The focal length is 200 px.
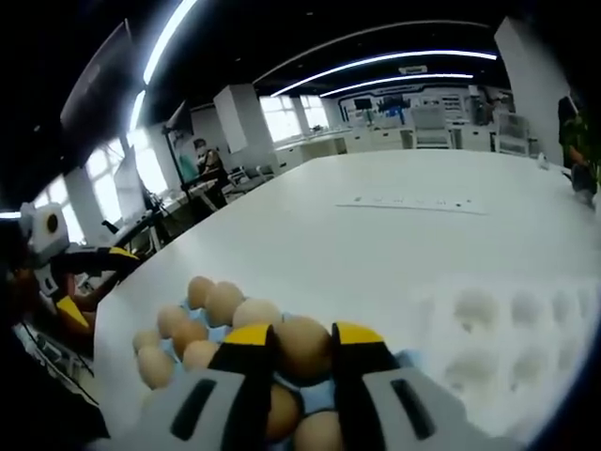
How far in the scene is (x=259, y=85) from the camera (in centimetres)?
404.5

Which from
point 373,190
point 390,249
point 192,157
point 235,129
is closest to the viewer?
point 390,249

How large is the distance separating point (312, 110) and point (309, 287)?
6750mm

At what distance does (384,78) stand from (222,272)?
6961mm

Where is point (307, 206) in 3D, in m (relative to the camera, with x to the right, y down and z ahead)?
(0.010, -0.058, 0.440)

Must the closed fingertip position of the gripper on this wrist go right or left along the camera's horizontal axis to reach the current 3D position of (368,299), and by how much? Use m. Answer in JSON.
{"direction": "right", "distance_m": 0.053}

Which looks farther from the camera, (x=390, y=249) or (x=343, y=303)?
(x=390, y=249)

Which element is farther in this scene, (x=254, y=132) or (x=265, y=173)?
(x=254, y=132)

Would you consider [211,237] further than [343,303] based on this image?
Yes

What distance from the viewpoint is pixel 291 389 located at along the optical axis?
0.304 feet

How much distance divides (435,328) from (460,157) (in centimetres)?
68.0

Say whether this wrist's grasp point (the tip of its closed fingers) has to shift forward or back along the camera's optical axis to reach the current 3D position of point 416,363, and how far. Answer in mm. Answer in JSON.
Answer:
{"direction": "back", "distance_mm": 45}

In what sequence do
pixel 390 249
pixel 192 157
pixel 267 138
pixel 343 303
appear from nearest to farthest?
pixel 343 303
pixel 390 249
pixel 192 157
pixel 267 138

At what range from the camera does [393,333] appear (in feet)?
0.45

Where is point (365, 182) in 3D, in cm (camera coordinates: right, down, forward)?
(16.0, -12.6, 47.4)

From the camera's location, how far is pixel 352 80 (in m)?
4.89

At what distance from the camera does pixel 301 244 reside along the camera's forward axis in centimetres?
30.4

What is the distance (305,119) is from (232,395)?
658.3cm

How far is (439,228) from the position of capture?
231 mm

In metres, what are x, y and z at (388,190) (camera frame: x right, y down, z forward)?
(0.186, -0.092, 0.395)

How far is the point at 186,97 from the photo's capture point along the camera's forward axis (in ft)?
9.83

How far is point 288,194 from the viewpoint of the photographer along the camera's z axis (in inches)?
22.46

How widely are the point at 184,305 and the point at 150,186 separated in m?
4.48

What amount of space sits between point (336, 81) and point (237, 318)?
23.287ft

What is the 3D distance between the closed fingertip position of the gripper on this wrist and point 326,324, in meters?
0.05

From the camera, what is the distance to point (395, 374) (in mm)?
51

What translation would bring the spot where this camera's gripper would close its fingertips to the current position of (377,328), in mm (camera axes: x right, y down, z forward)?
(53, 27, 18)
